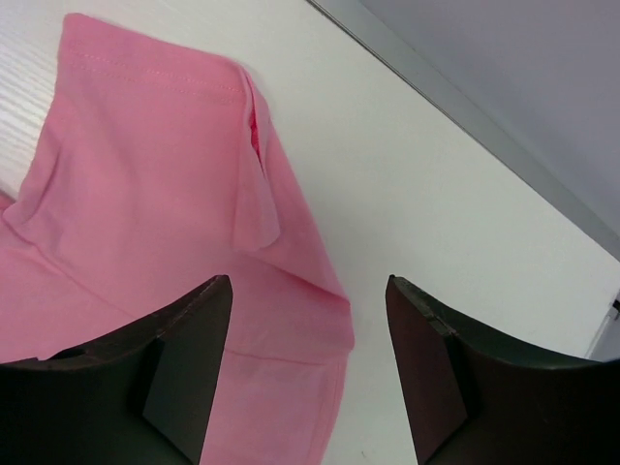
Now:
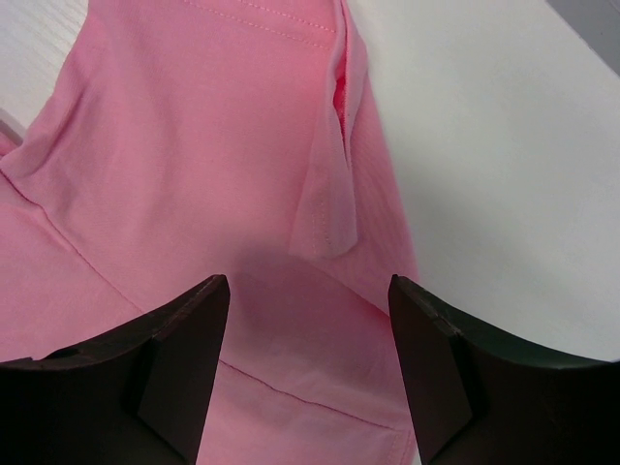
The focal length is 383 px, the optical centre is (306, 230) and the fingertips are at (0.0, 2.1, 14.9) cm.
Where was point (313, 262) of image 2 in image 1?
[250, 252]
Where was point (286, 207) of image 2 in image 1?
[226, 217]
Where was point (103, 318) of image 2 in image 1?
[95, 323]
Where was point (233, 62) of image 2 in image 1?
[173, 119]
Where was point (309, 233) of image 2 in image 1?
[247, 233]
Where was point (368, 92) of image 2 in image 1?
[273, 132]
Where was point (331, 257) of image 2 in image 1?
[263, 247]
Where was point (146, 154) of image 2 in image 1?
[115, 193]
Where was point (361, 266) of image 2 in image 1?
[285, 251]
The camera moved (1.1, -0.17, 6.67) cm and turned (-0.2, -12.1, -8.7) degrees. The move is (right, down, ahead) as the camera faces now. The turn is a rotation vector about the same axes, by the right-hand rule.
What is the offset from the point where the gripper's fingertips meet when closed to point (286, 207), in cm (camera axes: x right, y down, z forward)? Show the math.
Match in image 1: (226, 217)
Lens distortion: small
Corrected for the turn = (226, 217) rotated by (0.2, 12.1, 8.7) degrees = (311, 210)
Disparity in x = 311 − 286 = 25 px
Pixels from centre = 311 − 306 = 5 px
Depth = (focal length × move right − pixels from centre × move ahead) / disparity = (383 × 1.1 − 5 × 6.67) / 25 = (421.3 − 33.35) / 25 = 387.95 / 25 = 15.5 cm
Right of the camera = (x − centre x) × depth / focal length = (286 − 306) × 15.5 / 383 = -0.8 cm
Down from the camera = (y − centre y) × depth / focal length = (207 − 230) × 15.5 / 383 = -0.9 cm
From the fingertips = (right, down, depth) − fingertips = (-0.8, -0.9, 15.5) − (0.0, 2.1, 14.9) = (-0.8, -3.0, 0.6) cm
Between the fingers? no
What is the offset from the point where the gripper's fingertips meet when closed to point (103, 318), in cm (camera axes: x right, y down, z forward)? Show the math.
Match in image 1: (95, 323)
Lens distortion: small
Corrected for the turn = (95, 323) rotated by (0.2, 12.1, 8.7) degrees = (180, 289)
Disparity in x = 180 − 103 = 77 px
Pixels from centre = 180 − 306 = -126 px
Depth = (focal length × move right − pixels from centre × move ahead) / disparity = (383 × 1.1 − (-126) × 6.67) / 77 = (421.3 − (-840.42)) / 77 = 1261.72 / 77 = 16.4 cm
Right of the camera = (x − centre x) × depth / focal length = (103 − 306) × 16.4 / 383 = -8.7 cm
Down from the camera = (y − centre y) × depth / focal length = (318 − 230) × 16.4 / 383 = 3.8 cm
From the fingertips = (right, down, depth) − fingertips = (-8.7, 3.8, 16.4) − (0.0, 2.1, 14.9) = (-8.7, 1.7, 1.5) cm
Between the fingers? no
